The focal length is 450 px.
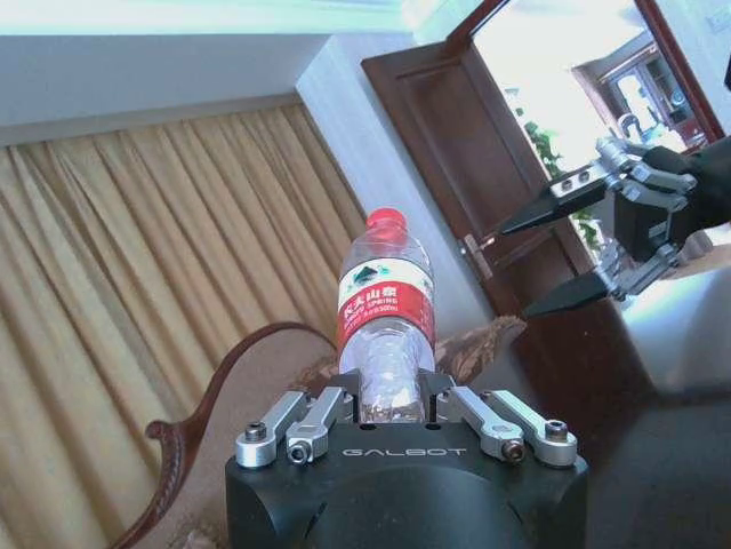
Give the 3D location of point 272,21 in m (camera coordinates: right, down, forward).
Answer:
(-0.445, -1.213, 2.092)

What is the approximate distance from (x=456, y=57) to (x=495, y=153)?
597mm

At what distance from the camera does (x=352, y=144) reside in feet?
8.308

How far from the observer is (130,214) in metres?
2.281

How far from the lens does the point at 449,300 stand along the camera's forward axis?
2.481m

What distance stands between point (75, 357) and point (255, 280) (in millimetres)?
952

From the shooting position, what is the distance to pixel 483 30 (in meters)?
2.541

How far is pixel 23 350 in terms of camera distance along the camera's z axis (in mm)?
1835

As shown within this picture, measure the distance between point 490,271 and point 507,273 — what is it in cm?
11.9

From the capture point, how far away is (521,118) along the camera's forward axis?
2.606m

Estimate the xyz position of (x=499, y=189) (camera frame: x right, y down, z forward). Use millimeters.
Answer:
(721, -497, 2448)

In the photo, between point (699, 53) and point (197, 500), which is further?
point (699, 53)

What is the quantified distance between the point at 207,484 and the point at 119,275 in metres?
1.149

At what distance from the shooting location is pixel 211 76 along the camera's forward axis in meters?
2.193

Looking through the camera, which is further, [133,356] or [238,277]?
[238,277]

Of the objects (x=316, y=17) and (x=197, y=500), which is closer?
(x=197, y=500)

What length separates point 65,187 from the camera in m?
2.139
